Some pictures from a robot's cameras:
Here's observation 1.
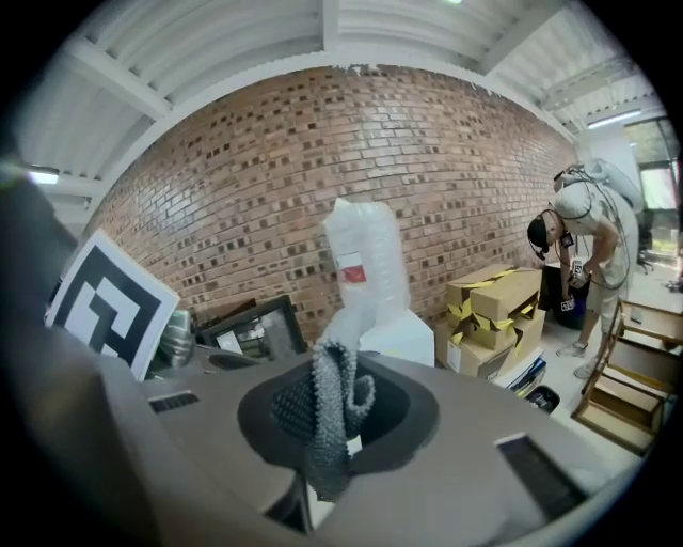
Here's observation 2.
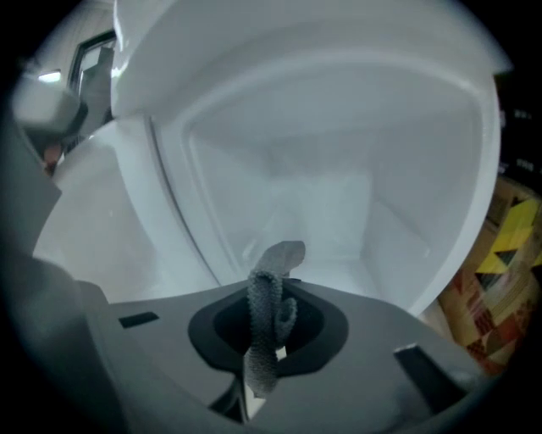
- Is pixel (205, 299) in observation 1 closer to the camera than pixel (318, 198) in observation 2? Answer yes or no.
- No
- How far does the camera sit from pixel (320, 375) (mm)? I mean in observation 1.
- About 76 millimetres
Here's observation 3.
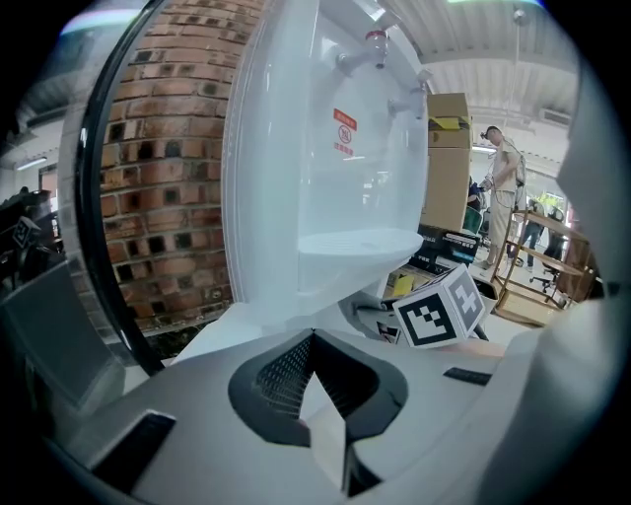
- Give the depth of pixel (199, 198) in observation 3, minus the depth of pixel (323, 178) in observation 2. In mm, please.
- 86 millimetres
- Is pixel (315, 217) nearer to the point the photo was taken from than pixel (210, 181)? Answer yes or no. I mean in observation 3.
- Yes
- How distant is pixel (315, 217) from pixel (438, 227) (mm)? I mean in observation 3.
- About 374 millimetres
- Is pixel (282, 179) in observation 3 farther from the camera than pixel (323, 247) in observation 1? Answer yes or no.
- No
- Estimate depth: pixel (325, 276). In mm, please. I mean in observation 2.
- About 275 millimetres
